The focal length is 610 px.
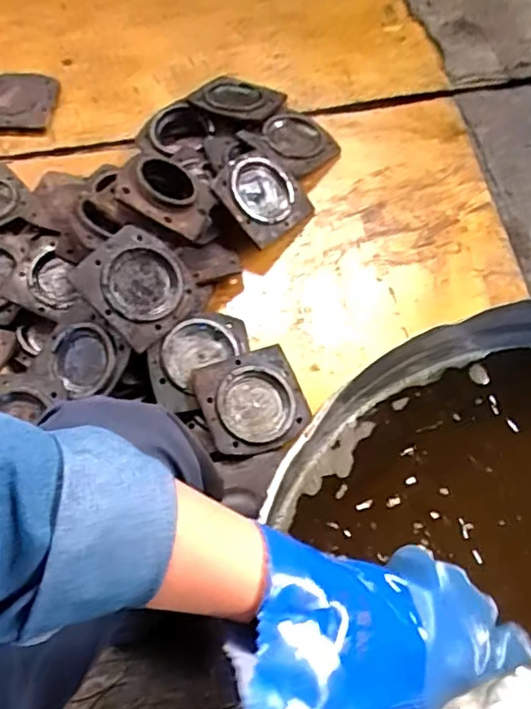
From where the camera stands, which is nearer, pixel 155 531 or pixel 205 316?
pixel 155 531

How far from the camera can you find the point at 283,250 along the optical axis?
1049mm

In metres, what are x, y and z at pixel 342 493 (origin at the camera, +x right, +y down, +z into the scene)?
(0.067, 0.123, 0.531)

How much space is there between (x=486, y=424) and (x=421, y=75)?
92.7cm

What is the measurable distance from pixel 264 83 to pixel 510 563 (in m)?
1.063

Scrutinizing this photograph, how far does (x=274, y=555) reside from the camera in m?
0.340

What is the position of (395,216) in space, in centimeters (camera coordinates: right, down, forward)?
(22.2, -23.6, 107.9)

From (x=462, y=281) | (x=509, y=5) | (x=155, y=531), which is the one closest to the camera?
(x=155, y=531)

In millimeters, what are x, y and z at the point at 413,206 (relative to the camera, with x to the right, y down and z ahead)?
(256, -255, 1090)

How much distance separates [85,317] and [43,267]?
15.1 cm

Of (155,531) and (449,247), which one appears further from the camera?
(449,247)

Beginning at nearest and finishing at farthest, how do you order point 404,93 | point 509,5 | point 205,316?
point 205,316 → point 404,93 → point 509,5

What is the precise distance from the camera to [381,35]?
1329 millimetres

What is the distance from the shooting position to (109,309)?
87.2cm

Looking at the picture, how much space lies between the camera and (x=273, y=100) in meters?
1.218

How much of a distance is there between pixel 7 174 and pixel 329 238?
2.128 feet

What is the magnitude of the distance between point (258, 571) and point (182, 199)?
73.8 centimetres

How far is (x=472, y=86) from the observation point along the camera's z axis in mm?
1243

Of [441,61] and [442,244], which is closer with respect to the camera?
[442,244]

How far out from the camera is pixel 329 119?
1.225m

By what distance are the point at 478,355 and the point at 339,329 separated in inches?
16.06

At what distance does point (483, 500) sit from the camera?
52.5 centimetres

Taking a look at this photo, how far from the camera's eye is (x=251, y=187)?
104.5cm
